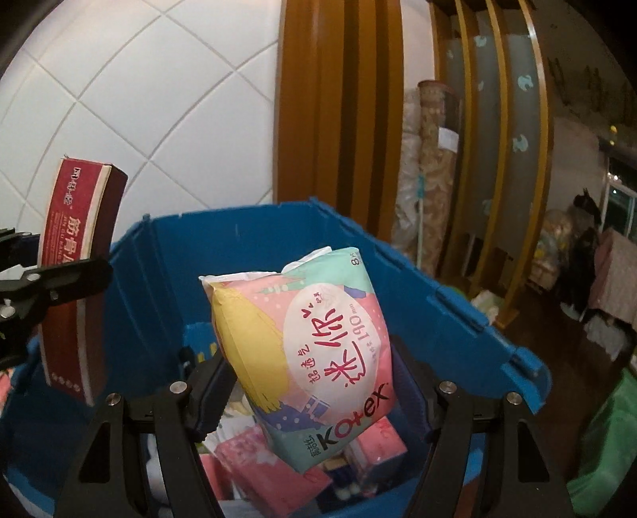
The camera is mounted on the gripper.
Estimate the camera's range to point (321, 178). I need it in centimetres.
Around 76.8 cm
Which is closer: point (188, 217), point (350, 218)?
Point (188, 217)
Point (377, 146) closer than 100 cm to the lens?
Yes
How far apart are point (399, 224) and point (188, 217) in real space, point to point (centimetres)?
Around 80.0 cm
